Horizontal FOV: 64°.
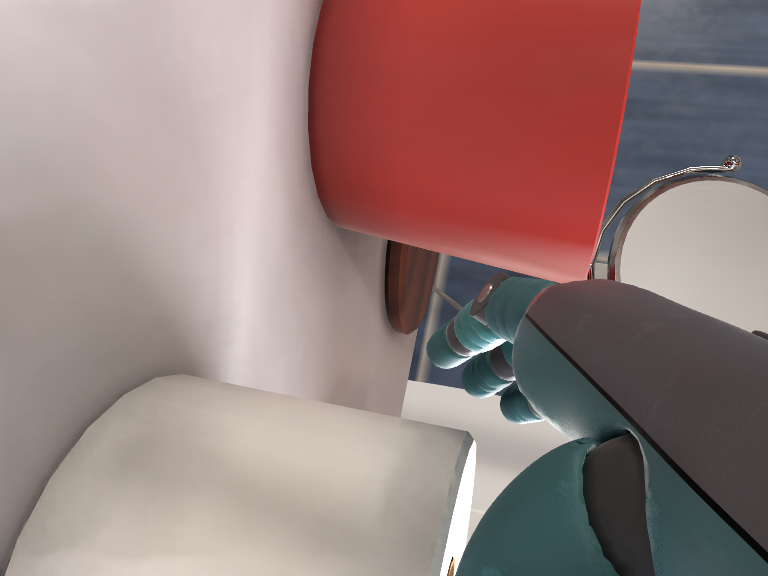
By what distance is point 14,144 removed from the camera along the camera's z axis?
0.127 m

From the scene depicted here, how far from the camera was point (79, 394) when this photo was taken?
15.7cm

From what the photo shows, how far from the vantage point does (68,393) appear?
0.502 feet

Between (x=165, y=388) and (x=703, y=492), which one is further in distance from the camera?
(x=165, y=388)

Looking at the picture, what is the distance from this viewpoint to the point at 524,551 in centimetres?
7.9

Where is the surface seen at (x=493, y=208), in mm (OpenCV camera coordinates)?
(47, -34, 262)

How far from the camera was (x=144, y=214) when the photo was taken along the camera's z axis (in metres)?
0.172

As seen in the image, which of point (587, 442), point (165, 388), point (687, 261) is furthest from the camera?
point (687, 261)

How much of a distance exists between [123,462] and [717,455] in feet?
0.440

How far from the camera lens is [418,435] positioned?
16.3cm

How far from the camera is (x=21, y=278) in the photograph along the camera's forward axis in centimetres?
13.4

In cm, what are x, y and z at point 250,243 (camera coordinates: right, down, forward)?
(-5.2, -1.7, 23.7)

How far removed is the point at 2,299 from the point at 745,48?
0.882 metres

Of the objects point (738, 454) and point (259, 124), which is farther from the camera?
point (259, 124)

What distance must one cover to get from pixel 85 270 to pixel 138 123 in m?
0.042

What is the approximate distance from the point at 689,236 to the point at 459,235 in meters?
0.266

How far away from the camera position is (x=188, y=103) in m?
0.184

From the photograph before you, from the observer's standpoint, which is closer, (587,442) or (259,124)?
(587,442)

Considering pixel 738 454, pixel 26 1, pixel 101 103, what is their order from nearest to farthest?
pixel 738 454, pixel 26 1, pixel 101 103

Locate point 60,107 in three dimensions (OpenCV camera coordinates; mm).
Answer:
(-73, -41, 137)

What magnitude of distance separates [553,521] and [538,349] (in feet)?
0.129

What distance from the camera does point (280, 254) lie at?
10.48 inches

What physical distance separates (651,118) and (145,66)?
2.409 feet
